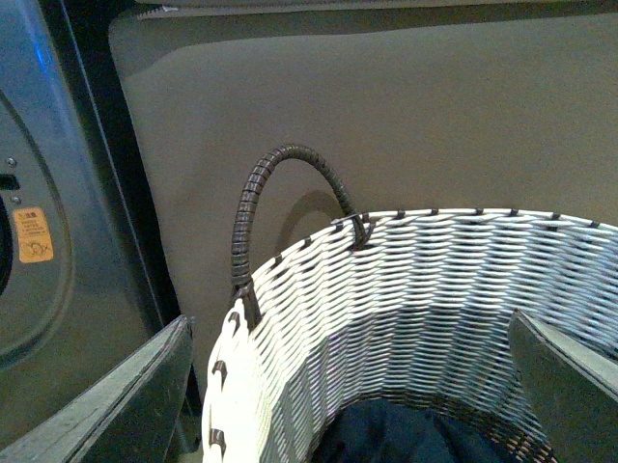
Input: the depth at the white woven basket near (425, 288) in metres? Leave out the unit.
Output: 0.401
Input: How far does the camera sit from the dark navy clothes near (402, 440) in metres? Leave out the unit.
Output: 0.436
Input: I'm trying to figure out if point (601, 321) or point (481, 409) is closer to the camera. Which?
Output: point (601, 321)
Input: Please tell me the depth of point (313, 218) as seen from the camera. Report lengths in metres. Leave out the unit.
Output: 0.375
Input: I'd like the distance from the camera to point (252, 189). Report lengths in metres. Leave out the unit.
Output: 0.244
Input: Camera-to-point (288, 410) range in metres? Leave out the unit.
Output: 0.341
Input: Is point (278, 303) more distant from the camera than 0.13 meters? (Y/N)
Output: Y
